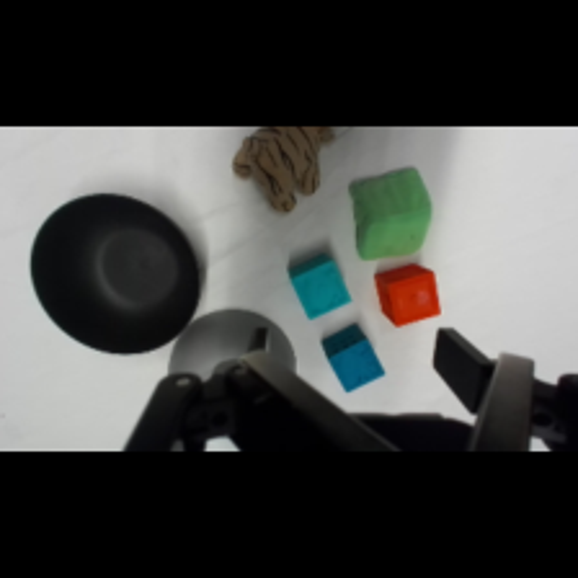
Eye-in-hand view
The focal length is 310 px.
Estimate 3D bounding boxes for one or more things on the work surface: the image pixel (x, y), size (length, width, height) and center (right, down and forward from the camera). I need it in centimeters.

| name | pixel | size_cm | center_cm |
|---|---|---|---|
| green block | [393, 212] | [10.0, 8.1, 5.0] | [12.0, -8.9, 37.5] |
| red cube | [408, 295] | [6.2, 6.2, 5.2] | [14.5, 0.5, 39.8] |
| blue cube | [352, 357] | [6.5, 5.6, 5.1] | [8.1, 8.7, 41.3] |
| black bowl | [112, 272] | [17.4, 16.2, 5.3] | [-19.4, -1.5, 36.9] |

